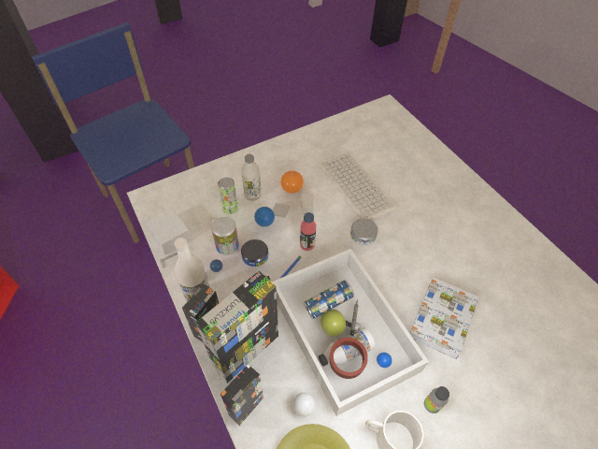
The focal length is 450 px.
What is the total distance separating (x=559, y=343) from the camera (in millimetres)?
1272

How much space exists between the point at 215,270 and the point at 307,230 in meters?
0.306

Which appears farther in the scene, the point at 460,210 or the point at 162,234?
the point at 460,210

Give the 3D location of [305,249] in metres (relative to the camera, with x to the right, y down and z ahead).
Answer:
(0.018, 0.078, 1.433)

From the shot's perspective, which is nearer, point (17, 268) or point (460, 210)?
point (460, 210)

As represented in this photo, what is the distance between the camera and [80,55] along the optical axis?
73.39 inches

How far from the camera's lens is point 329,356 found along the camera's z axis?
1.161m

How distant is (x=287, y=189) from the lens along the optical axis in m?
1.538

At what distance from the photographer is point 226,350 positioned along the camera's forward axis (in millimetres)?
1042

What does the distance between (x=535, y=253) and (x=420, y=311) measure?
0.454 m

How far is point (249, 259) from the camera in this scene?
137.2 centimetres

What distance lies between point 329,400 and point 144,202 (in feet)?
2.947

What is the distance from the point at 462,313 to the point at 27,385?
1717 mm

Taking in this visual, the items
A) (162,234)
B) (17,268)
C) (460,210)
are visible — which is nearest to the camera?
(162,234)

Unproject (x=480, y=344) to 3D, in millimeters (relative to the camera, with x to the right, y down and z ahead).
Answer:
(496, 329, 1264)

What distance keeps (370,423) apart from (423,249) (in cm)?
59.2

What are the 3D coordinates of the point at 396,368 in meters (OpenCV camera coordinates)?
(0.258, 0.381, 1.216)

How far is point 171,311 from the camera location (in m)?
2.032

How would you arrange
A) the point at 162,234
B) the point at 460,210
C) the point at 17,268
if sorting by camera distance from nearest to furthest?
the point at 162,234, the point at 460,210, the point at 17,268

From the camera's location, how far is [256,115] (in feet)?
9.363

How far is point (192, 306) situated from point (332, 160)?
796 mm

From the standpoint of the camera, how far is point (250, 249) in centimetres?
139.5
